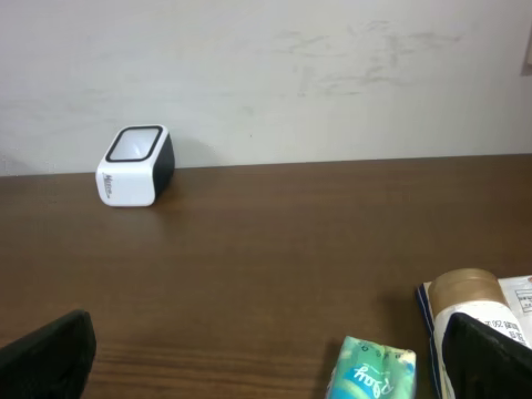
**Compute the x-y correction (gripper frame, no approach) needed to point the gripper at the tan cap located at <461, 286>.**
13.5 cm to the right, then 8.9 cm down

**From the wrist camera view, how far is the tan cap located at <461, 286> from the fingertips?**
About 20.9 cm

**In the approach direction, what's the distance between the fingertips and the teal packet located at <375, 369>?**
About 9.5 cm

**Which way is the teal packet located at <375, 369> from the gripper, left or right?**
Right

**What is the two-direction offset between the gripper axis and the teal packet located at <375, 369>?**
7.0 cm to the right, then 12.8 cm down

